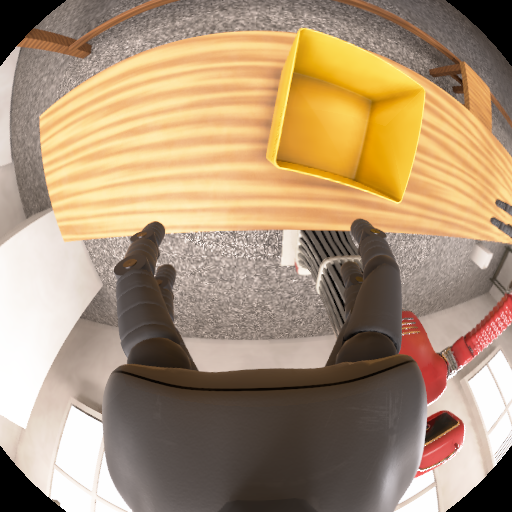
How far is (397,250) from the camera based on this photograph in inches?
57.72

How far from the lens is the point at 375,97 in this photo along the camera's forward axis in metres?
0.258

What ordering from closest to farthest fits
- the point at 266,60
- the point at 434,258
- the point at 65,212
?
the point at 266,60, the point at 65,212, the point at 434,258

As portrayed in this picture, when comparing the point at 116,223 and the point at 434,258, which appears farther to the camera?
the point at 434,258

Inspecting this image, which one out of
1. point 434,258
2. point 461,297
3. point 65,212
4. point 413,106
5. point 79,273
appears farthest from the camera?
point 461,297

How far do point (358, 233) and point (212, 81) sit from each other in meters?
0.420

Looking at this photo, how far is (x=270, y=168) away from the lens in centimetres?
38.9

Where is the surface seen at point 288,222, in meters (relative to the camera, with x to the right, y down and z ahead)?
(0.079, -0.082, 0.458)

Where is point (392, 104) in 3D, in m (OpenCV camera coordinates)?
(0.265, -0.294, 0.221)

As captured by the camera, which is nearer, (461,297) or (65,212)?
(65,212)

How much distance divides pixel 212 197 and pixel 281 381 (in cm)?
43.6

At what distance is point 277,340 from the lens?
2085mm

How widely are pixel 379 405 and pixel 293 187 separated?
1.426 ft

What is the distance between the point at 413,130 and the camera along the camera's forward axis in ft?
0.618

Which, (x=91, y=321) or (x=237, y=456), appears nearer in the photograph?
(x=237, y=456)

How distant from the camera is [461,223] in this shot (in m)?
0.435

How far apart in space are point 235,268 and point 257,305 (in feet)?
1.545

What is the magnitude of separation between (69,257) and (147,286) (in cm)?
202.6

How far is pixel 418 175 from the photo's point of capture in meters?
0.370

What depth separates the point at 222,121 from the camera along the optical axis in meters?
0.331

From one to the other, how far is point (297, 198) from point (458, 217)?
67.1 cm

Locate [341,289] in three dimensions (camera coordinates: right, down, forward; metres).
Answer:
(0.316, 0.124, 0.654)

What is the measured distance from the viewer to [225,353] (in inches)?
76.26
